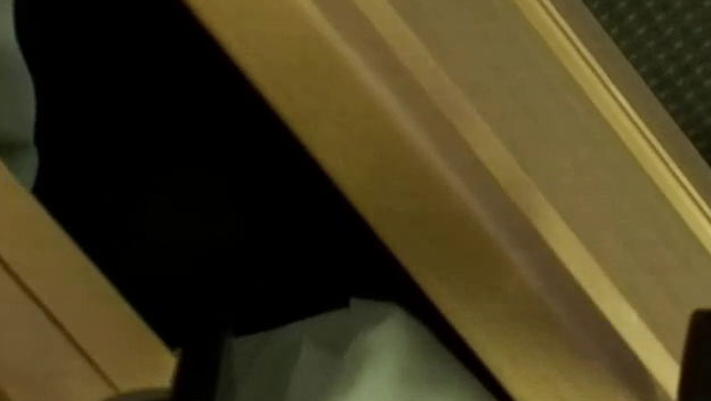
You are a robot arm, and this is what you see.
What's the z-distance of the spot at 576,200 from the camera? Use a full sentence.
The estimated depth of the spot at 576,200 from the camera is 0.218 metres.
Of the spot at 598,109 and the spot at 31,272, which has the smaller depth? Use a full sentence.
Looking at the spot at 598,109 and the spot at 31,272, the camera sits closer to the spot at 31,272.
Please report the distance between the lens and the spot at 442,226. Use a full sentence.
The image puts the spot at 442,226 at a depth of 0.155 metres.
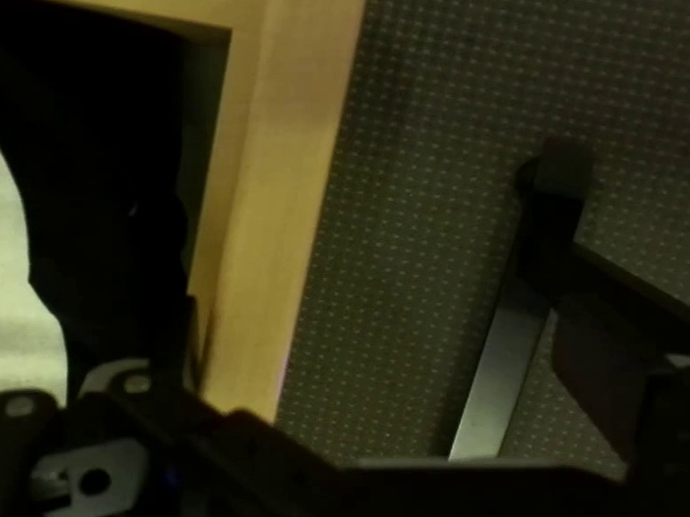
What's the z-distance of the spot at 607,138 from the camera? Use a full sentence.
The estimated depth of the spot at 607,138 from the camera is 1.137 metres.
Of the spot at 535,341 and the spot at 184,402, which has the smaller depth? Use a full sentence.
Looking at the spot at 535,341 and the spot at 184,402, the camera sits closer to the spot at 184,402.
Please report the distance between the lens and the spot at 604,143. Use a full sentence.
The image puts the spot at 604,143 at a depth of 1.138 metres.
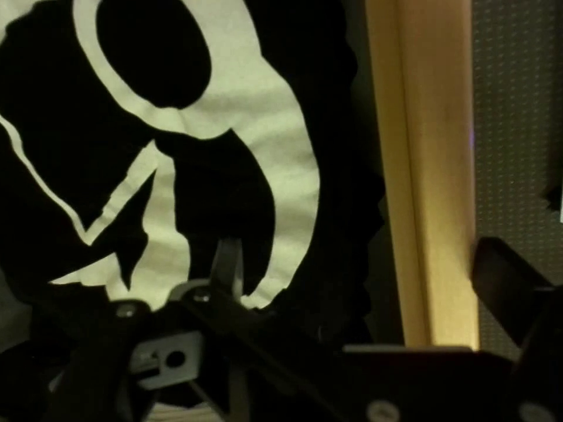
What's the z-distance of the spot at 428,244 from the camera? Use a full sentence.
The estimated depth of the spot at 428,244 from the camera is 0.157 metres.
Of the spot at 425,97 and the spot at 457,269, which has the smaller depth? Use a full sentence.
Looking at the spot at 425,97 and the spot at 457,269, the camera sits closer to the spot at 425,97.
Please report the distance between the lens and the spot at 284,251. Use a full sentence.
The image puts the spot at 284,251 at a depth of 0.221 metres.
